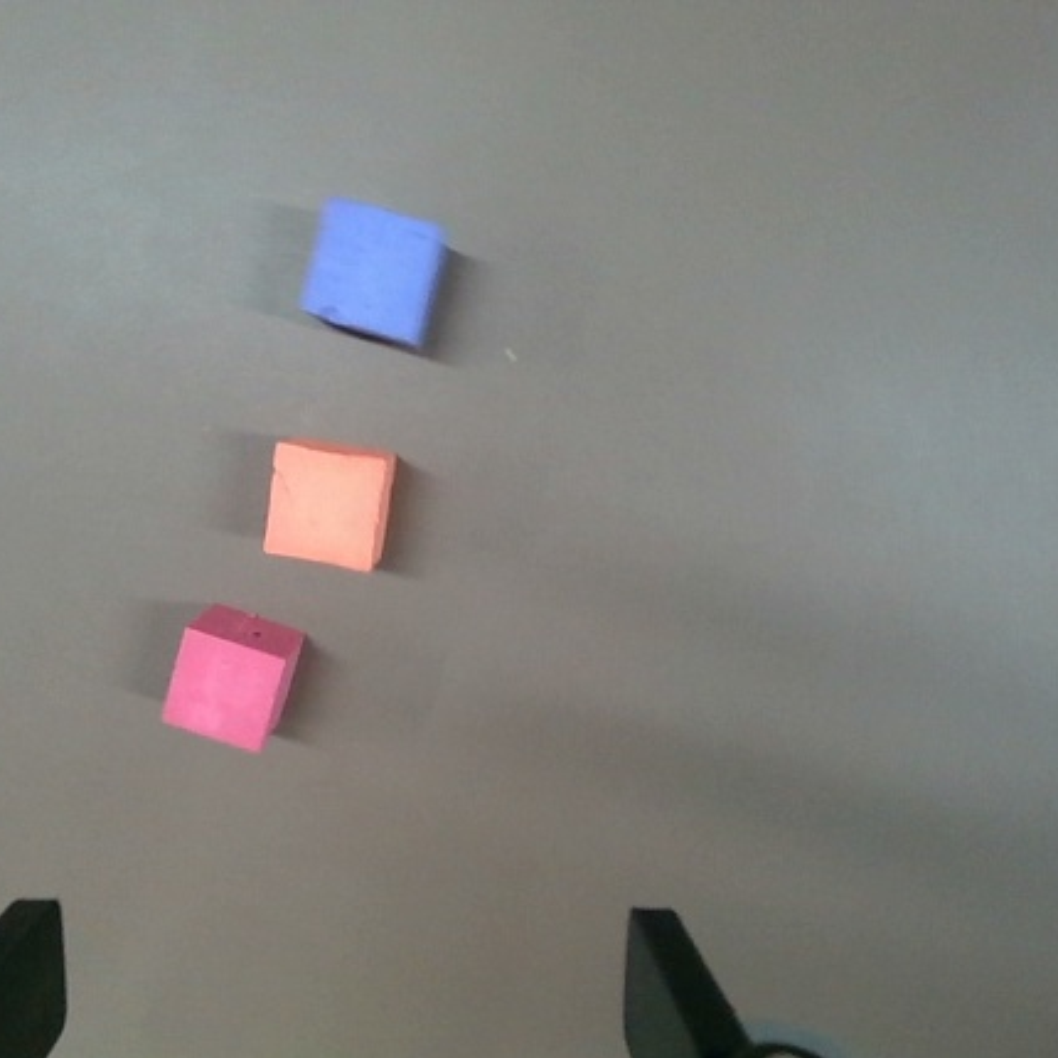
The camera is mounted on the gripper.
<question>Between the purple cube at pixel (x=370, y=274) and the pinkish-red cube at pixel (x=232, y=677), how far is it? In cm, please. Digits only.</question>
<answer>23.0</answer>
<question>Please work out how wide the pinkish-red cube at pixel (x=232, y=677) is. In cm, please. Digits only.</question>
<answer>6.6</answer>
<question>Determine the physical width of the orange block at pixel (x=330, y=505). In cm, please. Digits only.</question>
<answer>6.7</answer>
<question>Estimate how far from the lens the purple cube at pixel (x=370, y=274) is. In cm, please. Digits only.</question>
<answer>48.7</answer>
